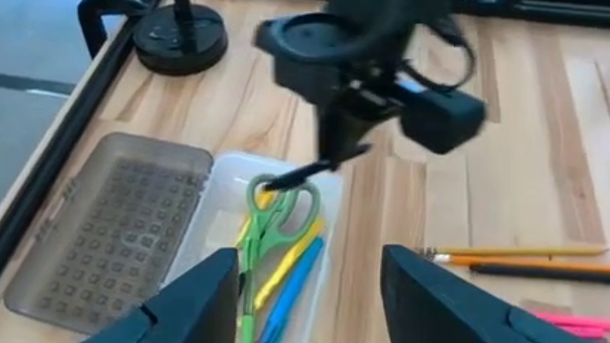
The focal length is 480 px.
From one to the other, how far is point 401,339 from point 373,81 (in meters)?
0.262

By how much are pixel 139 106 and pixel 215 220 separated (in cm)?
20.4

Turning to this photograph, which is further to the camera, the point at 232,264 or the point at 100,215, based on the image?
the point at 100,215

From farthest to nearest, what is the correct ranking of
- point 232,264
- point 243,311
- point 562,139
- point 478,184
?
point 562,139, point 478,184, point 243,311, point 232,264

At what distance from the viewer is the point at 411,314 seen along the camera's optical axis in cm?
8.9

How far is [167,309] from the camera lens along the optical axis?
2.82 inches

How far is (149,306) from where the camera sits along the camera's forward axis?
0.237 ft

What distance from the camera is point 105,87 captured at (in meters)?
0.601

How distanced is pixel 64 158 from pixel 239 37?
0.976ft

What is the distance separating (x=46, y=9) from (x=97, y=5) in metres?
1.850

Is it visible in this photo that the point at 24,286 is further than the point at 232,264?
Yes

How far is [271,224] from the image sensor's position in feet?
1.536

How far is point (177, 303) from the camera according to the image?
7.3 centimetres

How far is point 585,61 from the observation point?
2.225 ft

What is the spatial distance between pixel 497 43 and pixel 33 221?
2.090 feet

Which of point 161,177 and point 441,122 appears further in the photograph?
point 161,177

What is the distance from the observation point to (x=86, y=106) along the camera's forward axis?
0.568 meters

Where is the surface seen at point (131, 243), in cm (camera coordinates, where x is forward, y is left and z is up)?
(46.3, 17.4, -7.2)

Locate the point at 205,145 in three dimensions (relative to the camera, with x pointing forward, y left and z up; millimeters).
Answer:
(555, 118, 31)

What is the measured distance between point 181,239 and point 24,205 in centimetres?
17.1

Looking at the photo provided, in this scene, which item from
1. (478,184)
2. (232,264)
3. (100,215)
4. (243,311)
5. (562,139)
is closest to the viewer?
(232,264)

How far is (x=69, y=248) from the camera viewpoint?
0.456m

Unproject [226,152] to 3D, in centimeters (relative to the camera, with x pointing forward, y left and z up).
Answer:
(54.9, 9.3, 2.2)
